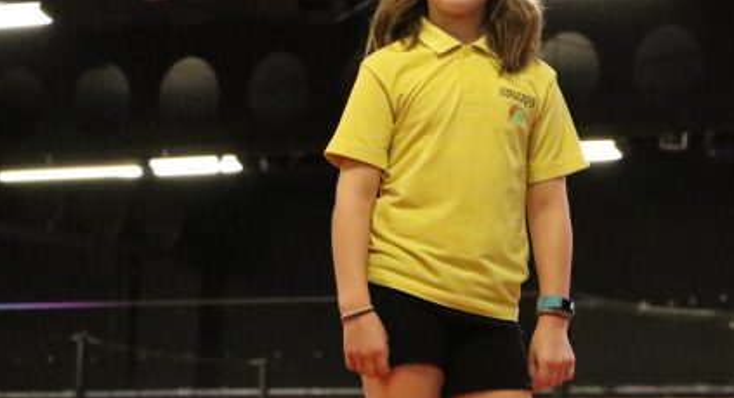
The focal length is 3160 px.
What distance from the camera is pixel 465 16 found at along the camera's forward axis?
5218 millimetres

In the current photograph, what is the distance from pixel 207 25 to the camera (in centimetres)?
2752

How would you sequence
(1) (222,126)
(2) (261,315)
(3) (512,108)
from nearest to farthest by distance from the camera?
(3) (512,108), (1) (222,126), (2) (261,315)

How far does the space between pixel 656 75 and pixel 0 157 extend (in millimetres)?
6504

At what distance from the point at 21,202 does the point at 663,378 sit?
10.6 meters

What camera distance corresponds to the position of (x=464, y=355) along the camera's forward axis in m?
5.03

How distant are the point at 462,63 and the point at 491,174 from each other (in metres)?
0.21

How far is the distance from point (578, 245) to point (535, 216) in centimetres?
2359

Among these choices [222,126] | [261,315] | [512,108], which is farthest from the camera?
[261,315]

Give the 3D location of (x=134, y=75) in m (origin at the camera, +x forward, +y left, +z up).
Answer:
(27.16, 2.00, 1.06)

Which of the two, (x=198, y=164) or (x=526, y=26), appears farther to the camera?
(x=198, y=164)

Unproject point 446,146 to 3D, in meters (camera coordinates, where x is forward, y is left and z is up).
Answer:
(5.04, -0.13, 0.08)

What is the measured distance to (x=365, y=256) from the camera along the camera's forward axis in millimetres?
4994

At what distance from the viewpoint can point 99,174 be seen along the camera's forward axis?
28.0m

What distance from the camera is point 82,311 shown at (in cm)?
3144

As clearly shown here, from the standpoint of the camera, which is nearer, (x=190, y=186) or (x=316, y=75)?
(x=316, y=75)

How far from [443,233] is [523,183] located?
256 millimetres

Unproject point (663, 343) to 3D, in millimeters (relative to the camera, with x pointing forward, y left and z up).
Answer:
(21930, -2066, -1003)

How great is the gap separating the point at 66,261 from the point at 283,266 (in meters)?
2.16

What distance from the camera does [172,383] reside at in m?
29.5

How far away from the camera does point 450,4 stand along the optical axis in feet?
16.9

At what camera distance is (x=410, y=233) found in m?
5.01
